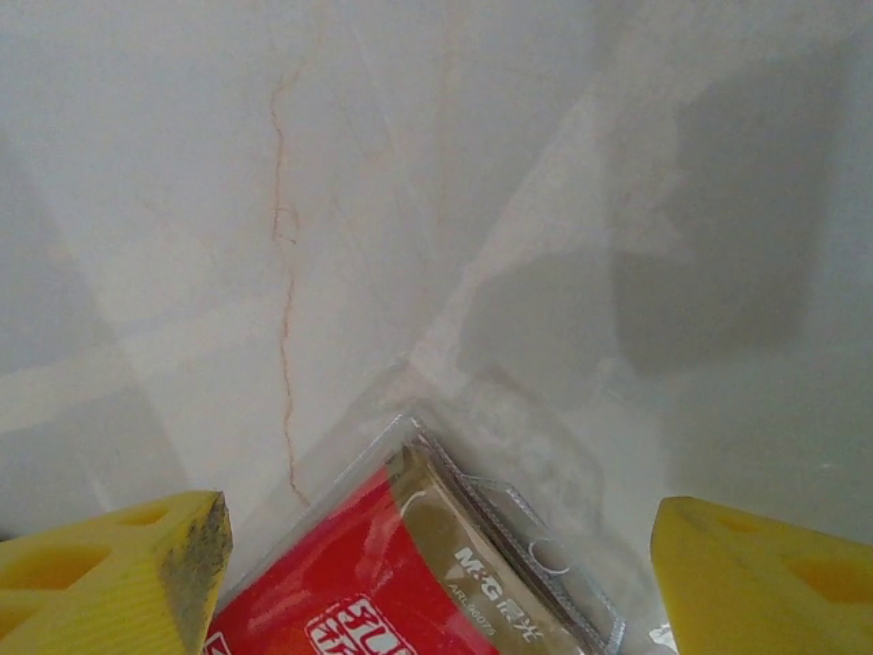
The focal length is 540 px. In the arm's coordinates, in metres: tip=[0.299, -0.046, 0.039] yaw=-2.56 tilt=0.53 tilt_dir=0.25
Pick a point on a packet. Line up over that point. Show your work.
Packet: pixel (434, 560)
Where the gripper would land: (502, 448)
Gap right in the image ≈ -0.013 m
Gap up in the image ≈ -0.029 m
Image right, in the arm's axes = (cos(yaw), sin(yaw)) = (cos(-2.56), sin(-2.56)) = (-0.836, -0.549)
Image up, in the arm's axes = (-sin(yaw), cos(yaw)) = (0.549, -0.836)
Move = gap right × image right + gap up × image up = -0.013 × (-0.836, -0.549) + (-0.029) × (0.549, -0.836) = (-0.005, 0.031) m
Goal = tip + move = (0.299, -0.046) + (-0.005, 0.031) = (0.294, -0.015) m
Length of the move = √((-0.005)² + 0.031²) = 0.031 m
Lined up already (within 0.02 m)? 0.031 ≥ 0.02, so no
